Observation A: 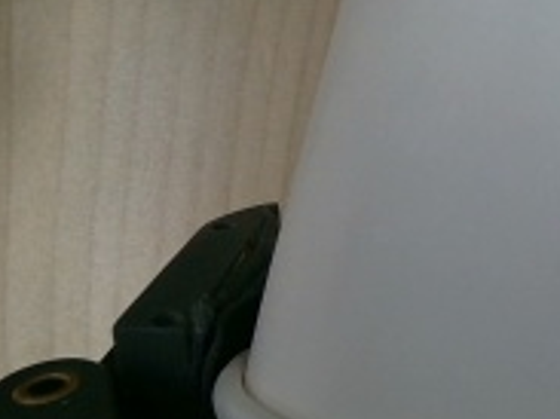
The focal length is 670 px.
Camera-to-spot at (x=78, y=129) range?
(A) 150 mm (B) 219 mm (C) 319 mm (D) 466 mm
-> (A) 150 mm
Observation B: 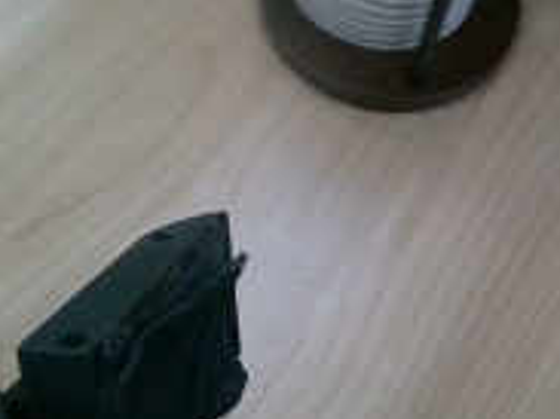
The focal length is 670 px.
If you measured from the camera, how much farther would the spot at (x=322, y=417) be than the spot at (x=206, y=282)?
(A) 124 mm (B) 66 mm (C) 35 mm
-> (A) 124 mm
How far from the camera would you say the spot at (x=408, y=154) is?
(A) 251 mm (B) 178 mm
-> (A) 251 mm
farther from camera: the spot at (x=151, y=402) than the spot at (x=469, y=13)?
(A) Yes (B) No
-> (B) No
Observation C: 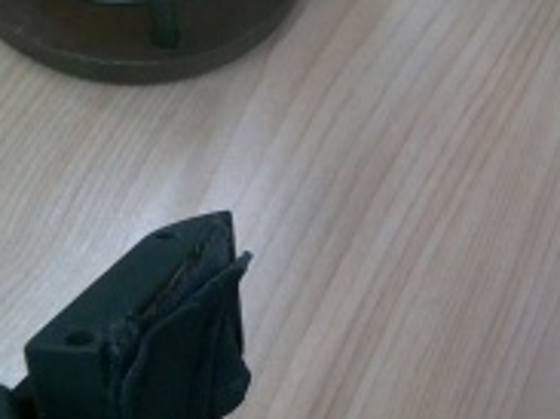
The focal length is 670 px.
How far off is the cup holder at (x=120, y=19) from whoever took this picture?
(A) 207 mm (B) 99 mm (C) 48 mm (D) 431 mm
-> (A) 207 mm
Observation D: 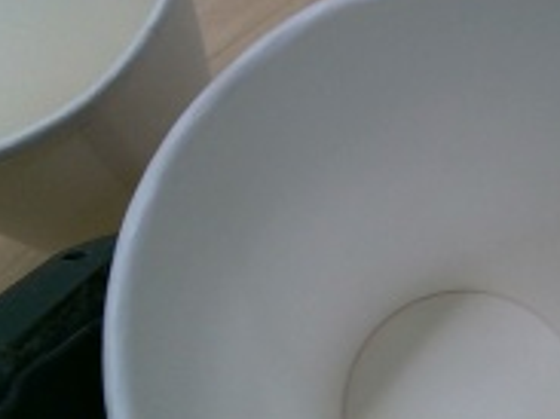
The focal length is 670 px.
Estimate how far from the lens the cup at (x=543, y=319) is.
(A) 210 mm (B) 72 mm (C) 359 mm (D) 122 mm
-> (D) 122 mm
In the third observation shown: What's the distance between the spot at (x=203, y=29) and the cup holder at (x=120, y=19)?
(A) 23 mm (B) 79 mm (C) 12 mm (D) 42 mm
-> (A) 23 mm
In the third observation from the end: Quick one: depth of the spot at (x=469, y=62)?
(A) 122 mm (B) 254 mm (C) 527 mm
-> (B) 254 mm
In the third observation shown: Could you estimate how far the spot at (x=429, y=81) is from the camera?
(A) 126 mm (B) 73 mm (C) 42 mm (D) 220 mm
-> (D) 220 mm
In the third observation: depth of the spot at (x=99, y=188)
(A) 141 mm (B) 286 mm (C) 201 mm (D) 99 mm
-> (C) 201 mm
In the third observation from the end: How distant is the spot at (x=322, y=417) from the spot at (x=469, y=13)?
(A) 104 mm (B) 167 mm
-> (B) 167 mm
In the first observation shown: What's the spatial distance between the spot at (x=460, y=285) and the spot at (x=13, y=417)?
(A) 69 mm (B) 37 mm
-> (B) 37 mm
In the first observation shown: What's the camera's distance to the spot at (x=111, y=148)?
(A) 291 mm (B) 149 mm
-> (B) 149 mm
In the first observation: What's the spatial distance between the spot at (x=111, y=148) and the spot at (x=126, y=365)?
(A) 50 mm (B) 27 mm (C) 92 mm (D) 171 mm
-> (C) 92 mm
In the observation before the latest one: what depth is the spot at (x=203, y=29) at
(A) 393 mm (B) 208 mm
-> (B) 208 mm
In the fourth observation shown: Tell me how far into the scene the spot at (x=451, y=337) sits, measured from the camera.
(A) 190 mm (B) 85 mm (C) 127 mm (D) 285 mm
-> (C) 127 mm
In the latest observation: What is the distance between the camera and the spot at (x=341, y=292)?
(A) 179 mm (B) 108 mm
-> (B) 108 mm
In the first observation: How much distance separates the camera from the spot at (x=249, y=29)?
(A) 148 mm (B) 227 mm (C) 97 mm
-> (A) 148 mm
